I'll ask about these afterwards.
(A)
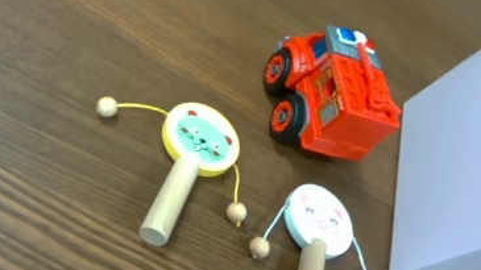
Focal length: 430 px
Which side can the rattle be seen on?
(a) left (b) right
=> b
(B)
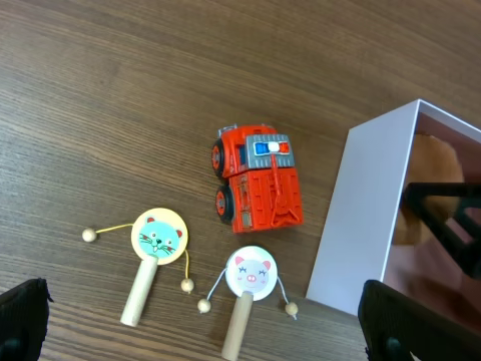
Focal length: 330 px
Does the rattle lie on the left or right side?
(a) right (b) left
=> b
